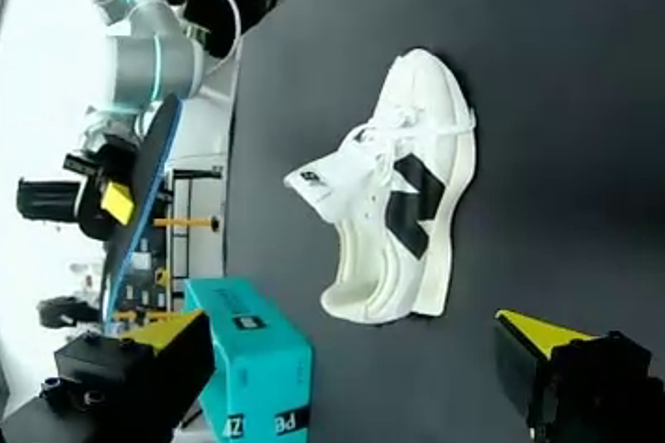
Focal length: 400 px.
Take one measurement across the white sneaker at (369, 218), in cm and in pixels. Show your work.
Actual size: about 27.2 cm
Edges: (347, 318), (406, 55)
Size in the image = sqrt((406 - 347)^2 + (318 - 55)^2) = 270 px
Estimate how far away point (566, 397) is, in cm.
6.0
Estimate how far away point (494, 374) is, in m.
0.333
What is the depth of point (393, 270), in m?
0.361
